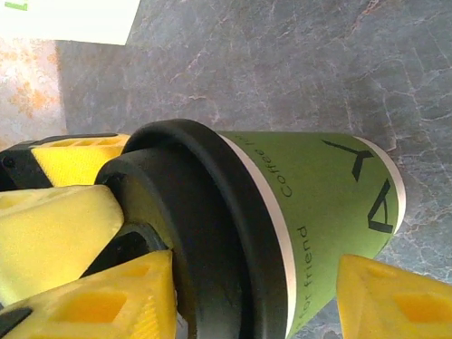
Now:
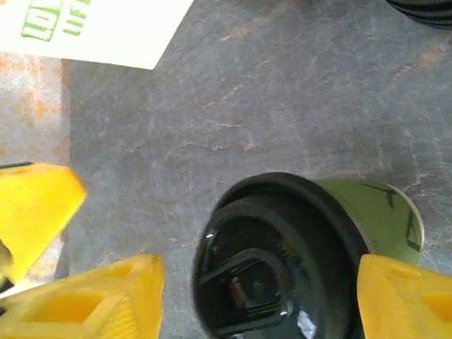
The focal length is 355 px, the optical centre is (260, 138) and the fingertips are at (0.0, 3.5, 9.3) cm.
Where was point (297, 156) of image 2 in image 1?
[262, 125]
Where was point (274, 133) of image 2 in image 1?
[239, 101]
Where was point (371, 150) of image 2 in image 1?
[339, 110]
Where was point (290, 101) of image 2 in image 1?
[251, 62]
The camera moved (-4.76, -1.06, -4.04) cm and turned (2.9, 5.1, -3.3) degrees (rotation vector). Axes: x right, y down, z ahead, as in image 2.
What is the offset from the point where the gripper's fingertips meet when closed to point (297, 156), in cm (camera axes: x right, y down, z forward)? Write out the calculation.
In image 1: (262, 125)
Lens distortion: small
With the camera's turn undone = (262, 125) rotated by (-2.9, -5.1, 3.3) degrees = (231, 142)
Shift in x = 231 − 297 = -66 px
Pixels from centre = 231 − 260 = -29 px
Depth = (focal length × move right − pixels from centre × move ahead) / shift = (355 × (-4.76) − (-29) × (-4.04)) / (-66) = (-1689.8 − 117.16) / (-66) = -1806.96 / (-66) = 27.4 cm
Right of the camera = (x − centre x) × depth / focal length = (297 − 260) × 27.4 / 355 = 2.9 cm
Down from the camera = (y − centre y) × depth / focal length = (156 − 138) × 27.4 / 355 = 1.4 cm
Offset = (right, down, depth) − fingertips = (2.9, 1.4, 27.4) − (0.0, 3.5, 9.3) = (2.9, -2.1, 18.1) cm
Between the fingers? no
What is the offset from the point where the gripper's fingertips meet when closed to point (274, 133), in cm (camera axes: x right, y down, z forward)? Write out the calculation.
In image 1: (239, 101)
Lens distortion: small
With the camera's turn undone = (239, 101) rotated by (-2.9, -5.1, 3.3) degrees = (209, 117)
Shift in x = 209 − 274 = -65 px
Pixels from centre = 209 − 260 = -51 px
Depth = (focal length × move right − pixels from centre × move ahead) / shift = (355 × (-4.76) − (-51) × (-4.04)) / (-65) = (-1689.8 − 206.04) / (-65) = -1895.84 / (-65) = 29.2 cm
Right of the camera = (x − centre x) × depth / focal length = (274 − 260) × 29.2 / 355 = 1.2 cm
Down from the camera = (y − centre y) × depth / focal length = (133 − 138) × 29.2 / 355 = -0.4 cm
Offset = (right, down, depth) − fingertips = (1.2, -0.4, 29.2) − (0.0, 3.5, 9.3) = (1.2, -3.9, 19.9) cm
Between the fingers? no
